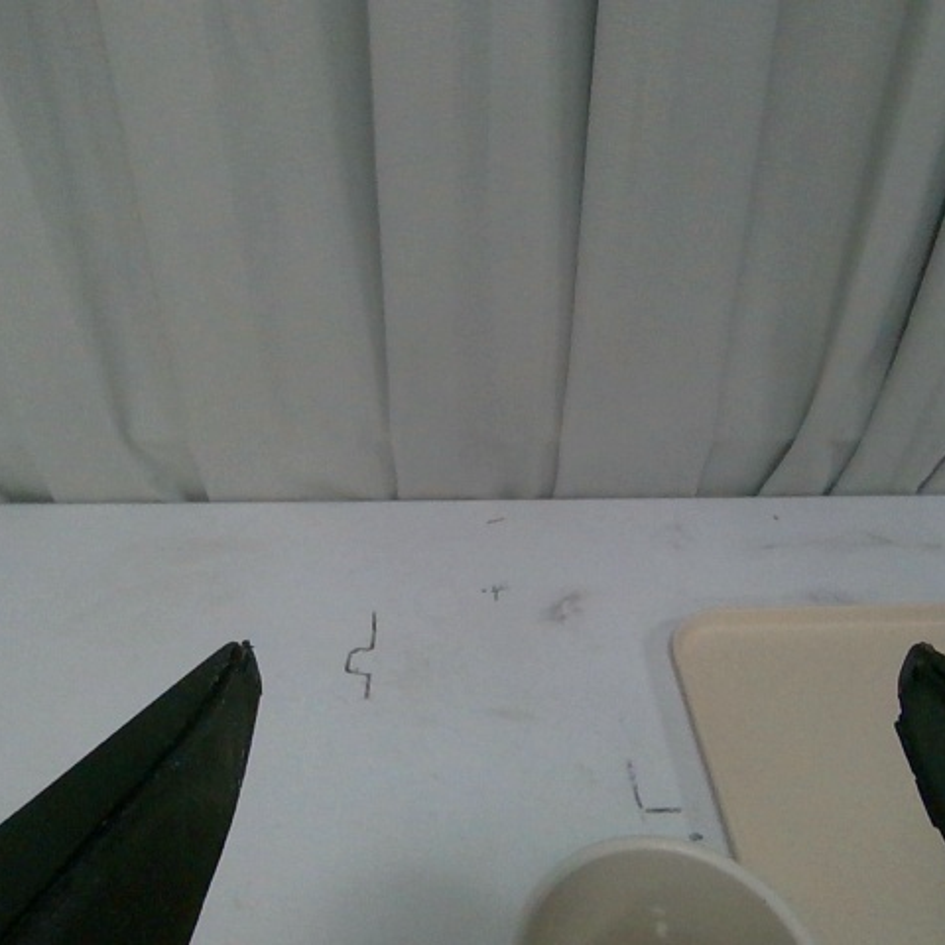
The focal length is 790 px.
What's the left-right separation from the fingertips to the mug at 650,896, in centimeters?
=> 4.6 cm right.
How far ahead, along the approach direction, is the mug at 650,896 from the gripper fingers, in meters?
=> Close to 0.084 m.
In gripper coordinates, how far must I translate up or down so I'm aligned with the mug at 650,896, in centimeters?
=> It's 18.8 cm down in the gripper's frame.
